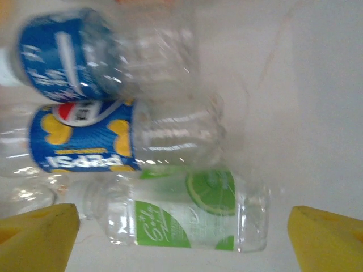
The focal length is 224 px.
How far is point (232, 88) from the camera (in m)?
0.192
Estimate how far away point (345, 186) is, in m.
0.199
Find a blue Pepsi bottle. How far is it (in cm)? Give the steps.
Pixel: (113, 138)
Endpoints: (109, 99), (113, 171)
Size in the image = sqrt((113 - 109)**2 + (171 - 99)**2) = 72 px
Actual size ~ 5.2 cm
Distance from the camera = focal length * actual size / size in the image = 224 * 5.2 / 72 = 16.2 cm
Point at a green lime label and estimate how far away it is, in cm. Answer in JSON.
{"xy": [186, 212], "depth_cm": 15.7}
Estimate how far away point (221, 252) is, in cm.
22.2
